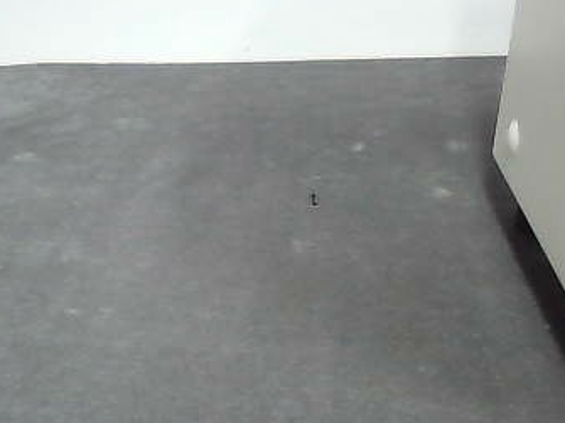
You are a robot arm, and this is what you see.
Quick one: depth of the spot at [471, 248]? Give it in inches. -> approximately 16.5 inches
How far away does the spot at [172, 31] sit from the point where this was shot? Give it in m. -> approximately 0.717 metres
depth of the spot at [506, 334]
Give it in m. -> approximately 0.350 metres
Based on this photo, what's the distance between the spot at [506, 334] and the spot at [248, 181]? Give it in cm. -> approximately 20.9 centimetres
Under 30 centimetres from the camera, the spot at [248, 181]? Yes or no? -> no
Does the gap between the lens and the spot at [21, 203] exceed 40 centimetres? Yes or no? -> yes
